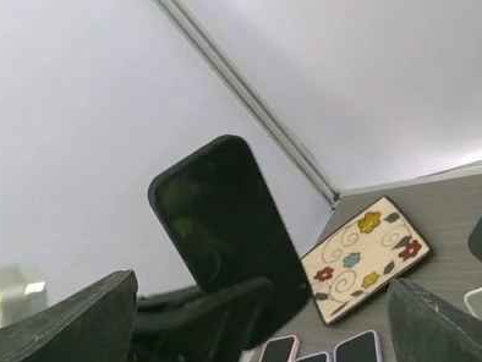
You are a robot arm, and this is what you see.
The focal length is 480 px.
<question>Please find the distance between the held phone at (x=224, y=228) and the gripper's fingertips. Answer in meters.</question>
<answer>About 0.179 m from the held phone at (x=224, y=228).</answer>
